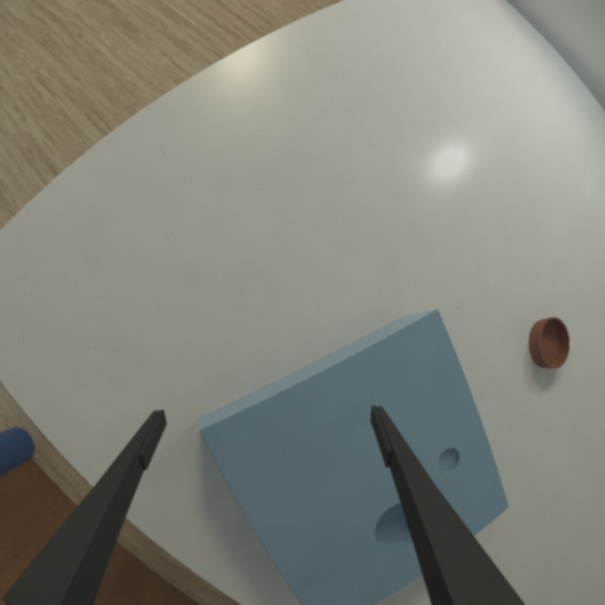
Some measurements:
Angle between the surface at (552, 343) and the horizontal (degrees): 1
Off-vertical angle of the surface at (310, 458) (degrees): 90
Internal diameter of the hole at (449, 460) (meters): 0.019
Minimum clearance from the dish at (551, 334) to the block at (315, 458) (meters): 0.121
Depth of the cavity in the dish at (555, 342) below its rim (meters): 0.013
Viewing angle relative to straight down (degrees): 16
